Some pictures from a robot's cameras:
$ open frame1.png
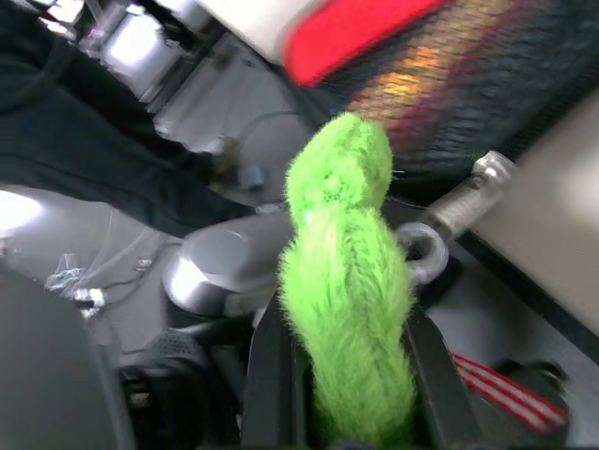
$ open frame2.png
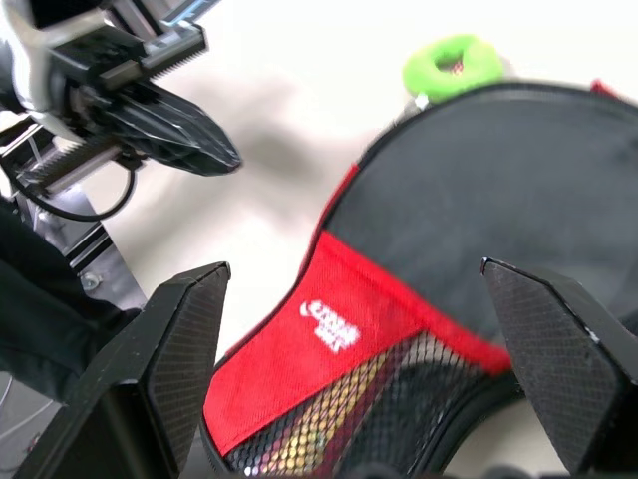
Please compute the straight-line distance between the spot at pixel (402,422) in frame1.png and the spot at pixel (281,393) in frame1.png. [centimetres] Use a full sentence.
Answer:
The straight-line distance between the spot at pixel (402,422) in frame1.png and the spot at pixel (281,393) in frame1.png is 2.1 cm.
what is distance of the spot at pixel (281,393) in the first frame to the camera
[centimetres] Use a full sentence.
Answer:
The scene depth at the spot at pixel (281,393) in the first frame is 6.0 cm.
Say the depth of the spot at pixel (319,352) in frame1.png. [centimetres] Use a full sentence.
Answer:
The estimated depth of the spot at pixel (319,352) in frame1.png from the camera is 6.1 cm.
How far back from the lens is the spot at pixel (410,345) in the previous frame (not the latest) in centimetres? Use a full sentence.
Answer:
Seen from the camera, the spot at pixel (410,345) in the previous frame (not the latest) lies at a depth of 6.9 cm.
